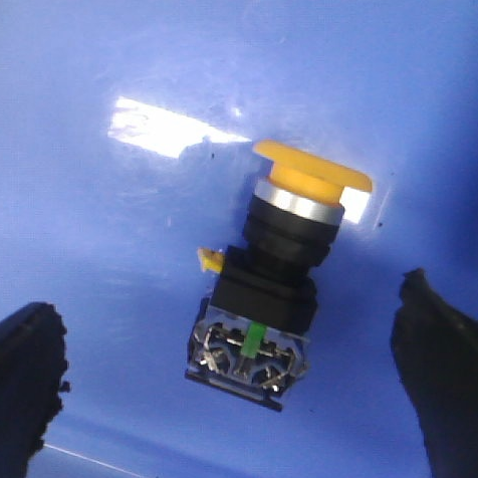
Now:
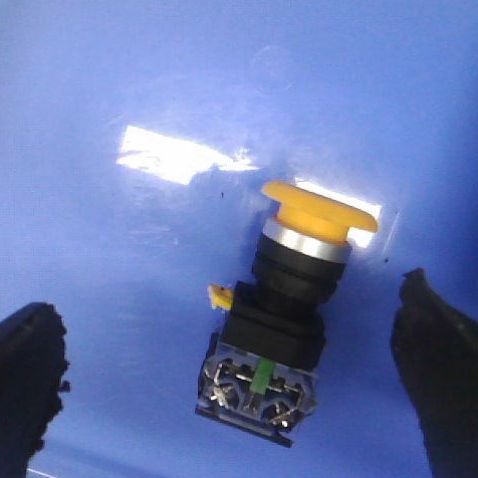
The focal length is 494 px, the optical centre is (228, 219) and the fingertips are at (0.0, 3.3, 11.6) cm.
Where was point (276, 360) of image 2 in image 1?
[267, 323]
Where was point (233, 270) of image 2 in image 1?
[224, 234]
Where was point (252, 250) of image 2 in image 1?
[243, 213]
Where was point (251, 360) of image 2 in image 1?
[242, 324]
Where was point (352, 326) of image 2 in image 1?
[345, 291]
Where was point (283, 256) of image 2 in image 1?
[275, 218]
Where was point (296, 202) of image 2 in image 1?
[289, 161]
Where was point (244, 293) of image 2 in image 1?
[235, 257]
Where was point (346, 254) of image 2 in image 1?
[340, 216]
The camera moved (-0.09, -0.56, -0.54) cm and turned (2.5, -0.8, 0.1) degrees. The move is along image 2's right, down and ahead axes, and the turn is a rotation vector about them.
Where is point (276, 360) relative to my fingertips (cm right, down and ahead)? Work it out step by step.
Match in image 1: (267, 323)
Lens distortion: small, but the point shifts too little to triangulate reliably
Estimated depth ≈ 16.3 cm
Right of the camera = (x - centre x) · depth / focal length = (276 - 228) · 16.3 / 494 = 1.6 cm
Down from the camera = (y - centre y) · depth / focal length = (360 - 219) · 16.3 / 494 = 4.7 cm
Offset = (right, down, depth) - fingertips = (1.6, 4.7, 16.3) - (0.0, 3.3, 11.6) = (1.6, 1.4, 4.7) cm
Between the fingers? no
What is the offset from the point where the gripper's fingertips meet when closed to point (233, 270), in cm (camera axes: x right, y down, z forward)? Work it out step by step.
Match in image 1: (224, 234)
Lens distortion: small
Without the rotation = (224, 234) rotated by (-2.5, 0.8, -0.1) degrees = (231, 256)
Shift in y = 256 - 270 = -14 px
Pixels from centre = 256 - 219 = 37 px
Depth = (focal length · move down - pixels from centre · move ahead) / shift = (494 · (-0.56) - 37 · (-0.54)) / (-14) = (-276.64 - (-19.98)) / (-14) = -256.66 / (-14) = 18.3 cm
Right of the camera = (x - centre x) · depth / focal length = (233 - 228) · 18.3 / 494 = 0.2 cm
Down from the camera = (y - centre y) · depth / focal length = (270 - 219) · 18.3 / 494 = 1.9 cm
Offset = (right, down, depth) - fingertips = (0.2, 1.9, 18.3) - (0.0, 3.3, 11.6) = (0.2, -1.4, 6.7) cm
Between the fingers? no
